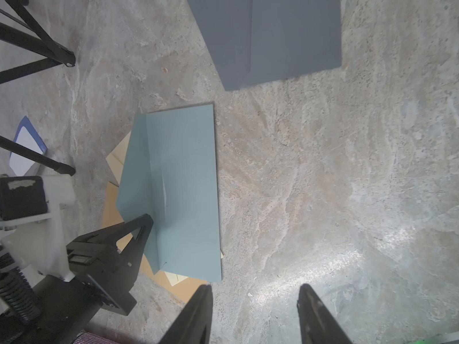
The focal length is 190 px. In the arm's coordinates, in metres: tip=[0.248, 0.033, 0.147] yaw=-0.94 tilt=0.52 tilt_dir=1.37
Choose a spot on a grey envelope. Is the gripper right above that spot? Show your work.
Grey envelope: at (278, 39)
Spot straight below the gripper: (297, 218)
Offset right in the picture ≈ -0.024 m
Offset up in the picture ≈ 0.185 m
Picture right, in the arm's axes = (cos(yaw), sin(yaw)) = (cos(-0.94), sin(-0.94)) = (0.590, -0.808)
Picture up, in the arm's axes = (-sin(yaw), cos(yaw)) = (0.808, 0.590)
Move = offset right * picture right + offset up * picture up = -0.024 * (0.590, -0.808) + 0.185 * (0.808, 0.590) = (0.135, 0.129) m
Goal = tip + move = (0.248, 0.033) + (0.135, 0.129) = (0.383, 0.162) m
Length of the move = sqrt(0.135^2 + 0.129^2) = 0.187 m
Lined up (within 0.02 m)? 0.187 >= 0.02, so no
